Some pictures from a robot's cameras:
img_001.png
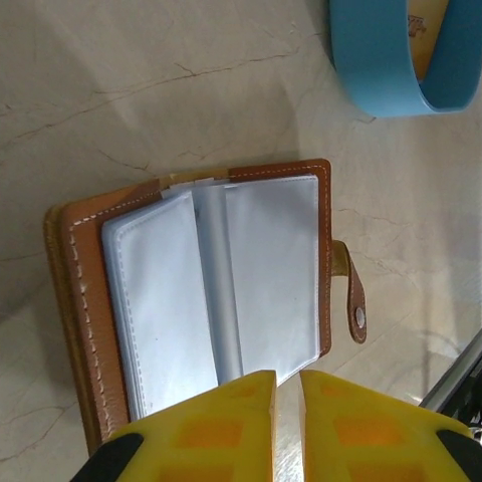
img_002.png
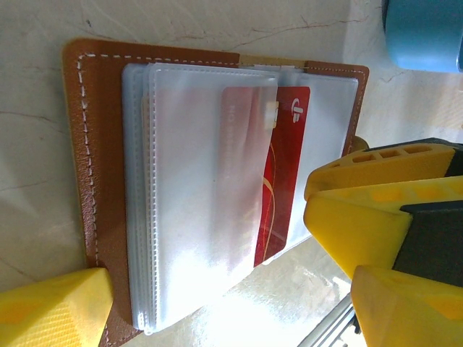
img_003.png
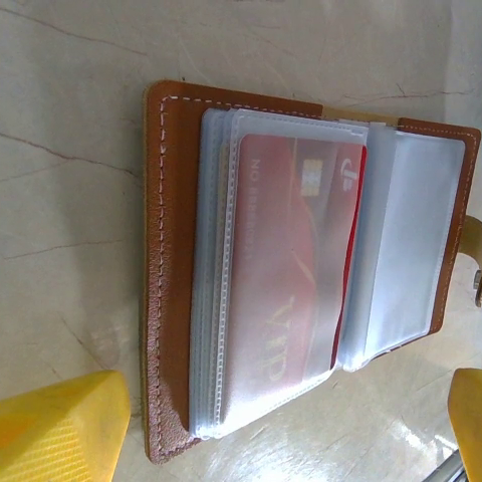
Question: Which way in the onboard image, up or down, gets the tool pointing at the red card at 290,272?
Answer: up

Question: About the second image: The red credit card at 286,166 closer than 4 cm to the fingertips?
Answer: no

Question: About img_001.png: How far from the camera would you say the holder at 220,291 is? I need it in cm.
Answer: about 14.8 cm

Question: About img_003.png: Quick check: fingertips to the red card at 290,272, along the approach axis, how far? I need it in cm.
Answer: about 3.6 cm

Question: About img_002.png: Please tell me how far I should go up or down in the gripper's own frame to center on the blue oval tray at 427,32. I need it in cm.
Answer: 7.5 cm up

